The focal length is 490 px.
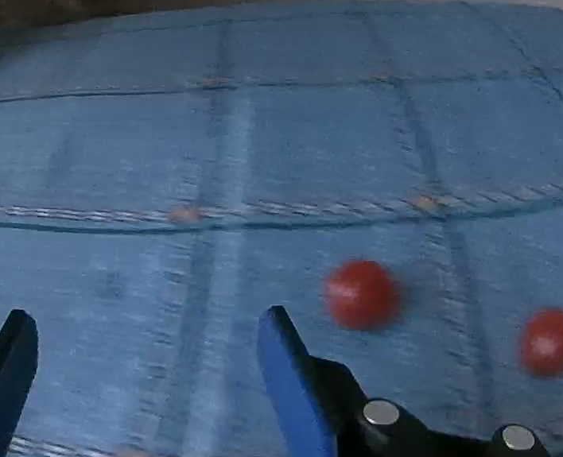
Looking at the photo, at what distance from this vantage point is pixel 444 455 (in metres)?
0.078

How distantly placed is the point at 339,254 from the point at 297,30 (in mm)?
248

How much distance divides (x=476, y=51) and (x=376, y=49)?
8.7 cm

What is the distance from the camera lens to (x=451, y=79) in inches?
13.26

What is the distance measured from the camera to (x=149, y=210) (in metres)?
0.254

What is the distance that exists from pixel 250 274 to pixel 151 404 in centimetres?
7.5

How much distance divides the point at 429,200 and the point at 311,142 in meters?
0.079

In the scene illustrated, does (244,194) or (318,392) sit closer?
(318,392)

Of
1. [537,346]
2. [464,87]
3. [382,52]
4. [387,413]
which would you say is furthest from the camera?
[382,52]

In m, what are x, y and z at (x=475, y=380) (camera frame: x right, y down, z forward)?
(0.084, 0.063, 0.189)

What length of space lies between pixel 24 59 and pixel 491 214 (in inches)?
15.76

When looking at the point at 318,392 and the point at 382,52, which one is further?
the point at 382,52

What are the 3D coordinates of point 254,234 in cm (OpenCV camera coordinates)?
(-1.3, 0.3, 24.3)

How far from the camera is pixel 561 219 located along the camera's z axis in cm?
24.1

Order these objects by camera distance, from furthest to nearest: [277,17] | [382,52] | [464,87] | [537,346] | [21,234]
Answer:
[277,17] → [382,52] → [464,87] → [21,234] → [537,346]

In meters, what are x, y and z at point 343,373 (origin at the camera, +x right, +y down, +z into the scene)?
(0.013, 0.029, 0.095)

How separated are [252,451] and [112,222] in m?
0.141

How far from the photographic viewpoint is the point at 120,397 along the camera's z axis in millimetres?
182

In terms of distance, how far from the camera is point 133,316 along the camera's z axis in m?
0.210

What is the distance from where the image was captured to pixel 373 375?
192 mm

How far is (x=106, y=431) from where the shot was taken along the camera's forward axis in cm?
17.2

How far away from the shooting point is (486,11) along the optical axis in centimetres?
42.8

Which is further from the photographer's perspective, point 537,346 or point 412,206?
point 412,206
